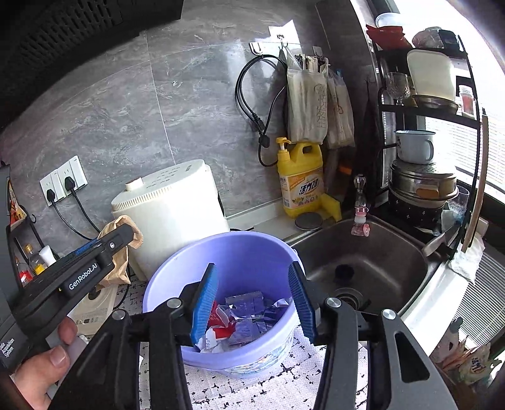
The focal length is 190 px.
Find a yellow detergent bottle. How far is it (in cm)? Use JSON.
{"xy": [300, 170], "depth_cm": 52.0}
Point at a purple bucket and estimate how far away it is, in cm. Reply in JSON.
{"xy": [251, 261], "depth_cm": 29.4}
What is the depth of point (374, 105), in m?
0.433
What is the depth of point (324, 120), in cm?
47.4
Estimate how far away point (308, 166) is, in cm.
52.6
